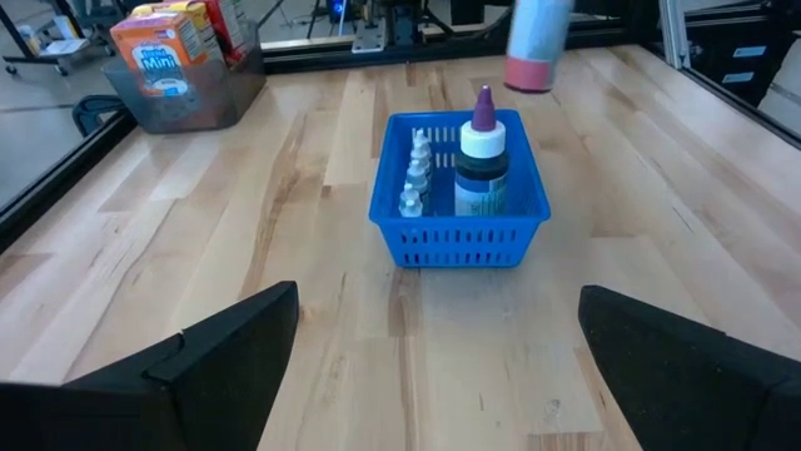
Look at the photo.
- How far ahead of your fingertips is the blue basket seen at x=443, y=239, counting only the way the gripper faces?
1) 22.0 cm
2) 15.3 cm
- 2) 15.3 cm
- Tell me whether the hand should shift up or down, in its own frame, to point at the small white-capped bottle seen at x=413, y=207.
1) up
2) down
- 2) down
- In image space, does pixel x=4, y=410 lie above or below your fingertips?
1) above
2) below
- 2) below
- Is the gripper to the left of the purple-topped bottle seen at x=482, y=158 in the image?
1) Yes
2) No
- 1) Yes
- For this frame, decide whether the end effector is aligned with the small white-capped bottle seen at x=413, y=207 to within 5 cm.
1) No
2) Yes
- 2) Yes
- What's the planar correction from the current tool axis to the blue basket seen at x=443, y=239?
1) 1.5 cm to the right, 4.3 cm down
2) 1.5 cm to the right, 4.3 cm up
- 1) 1.5 cm to the right, 4.3 cm down
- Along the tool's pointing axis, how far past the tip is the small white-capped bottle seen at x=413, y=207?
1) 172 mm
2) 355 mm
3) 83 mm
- 1) 172 mm
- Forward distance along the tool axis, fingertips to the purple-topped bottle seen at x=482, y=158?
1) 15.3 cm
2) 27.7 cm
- 1) 15.3 cm
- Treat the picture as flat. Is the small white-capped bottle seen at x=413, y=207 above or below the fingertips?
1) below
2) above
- 2) above
